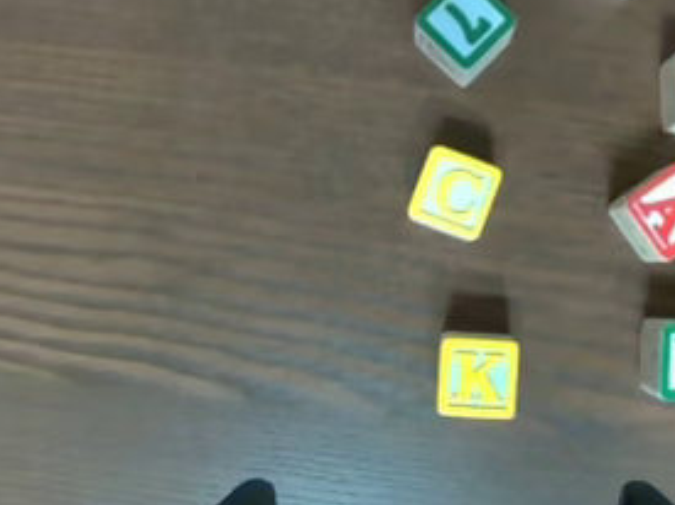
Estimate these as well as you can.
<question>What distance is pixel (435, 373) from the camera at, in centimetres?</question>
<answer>33.6 centimetres</answer>
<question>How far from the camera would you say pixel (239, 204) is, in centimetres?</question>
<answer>34.7 centimetres</answer>
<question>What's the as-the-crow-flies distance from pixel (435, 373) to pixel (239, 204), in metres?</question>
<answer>0.110 metres</answer>
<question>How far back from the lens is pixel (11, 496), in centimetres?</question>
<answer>35.4 centimetres</answer>
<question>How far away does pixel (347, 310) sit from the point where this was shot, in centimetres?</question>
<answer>34.1 centimetres</answer>
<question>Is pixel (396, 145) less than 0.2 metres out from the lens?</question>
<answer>No</answer>
